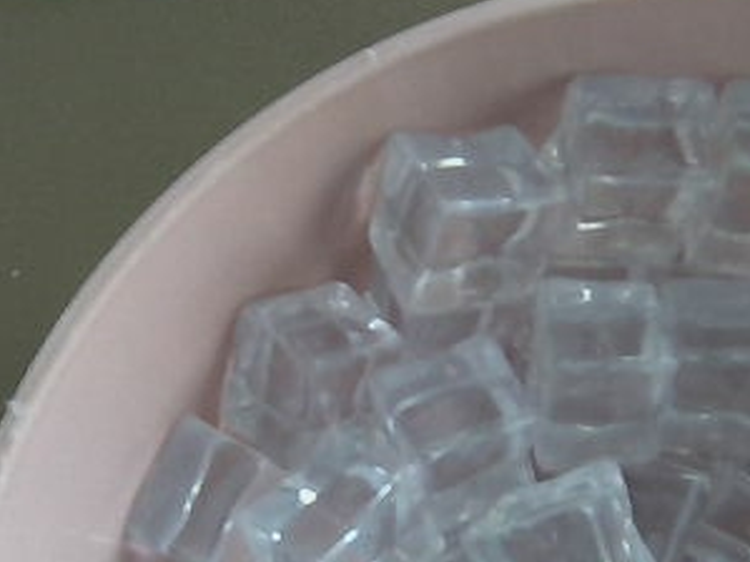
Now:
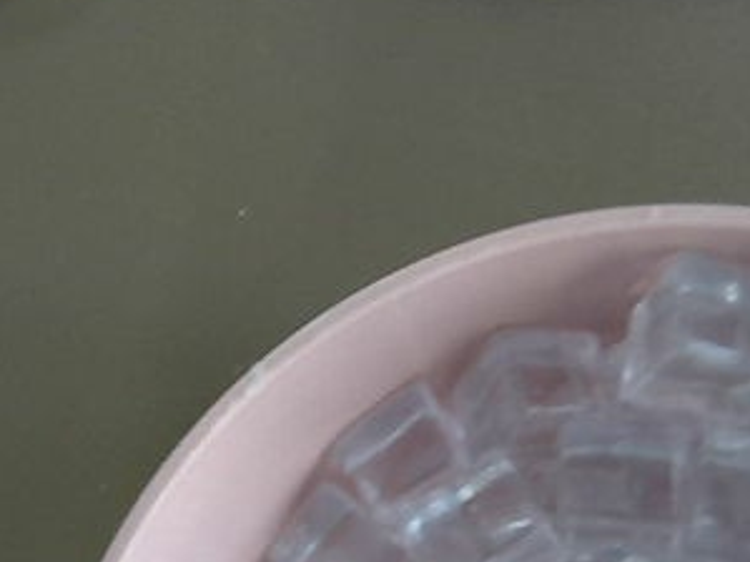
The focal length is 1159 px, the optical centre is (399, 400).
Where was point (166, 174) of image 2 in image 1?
out of view
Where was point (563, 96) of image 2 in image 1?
[311, 47]
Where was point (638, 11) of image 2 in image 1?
out of view
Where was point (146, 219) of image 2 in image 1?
out of view
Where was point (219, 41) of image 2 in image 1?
out of view
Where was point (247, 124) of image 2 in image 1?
out of view
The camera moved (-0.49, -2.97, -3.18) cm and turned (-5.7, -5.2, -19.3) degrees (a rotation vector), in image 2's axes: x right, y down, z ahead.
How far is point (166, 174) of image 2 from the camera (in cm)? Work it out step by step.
Match in image 1: out of view, so can't triangulate
Depth by eye ≈ 30.2 cm
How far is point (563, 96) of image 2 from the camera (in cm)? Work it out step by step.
Match in image 1: (311, 47)
Lens distortion: small
With the camera's turn undone = (311, 47) rotated by (5.7, 5.2, 19.3) degrees = (559, -74)
Parallax in y = -74 − 96 = -170 px
Pixels from centre = -74 − 400 = -474 px
Depth = (focal length × move down − pixels from centre × move ahead) ÷ parallax = (1159 × (-2.97) − (-474) × (-3.18)) ÷ (-170) = (-3442.23 − 1507.32) ÷ (-170) = -4949.55 ÷ (-170) = 29.1 cm
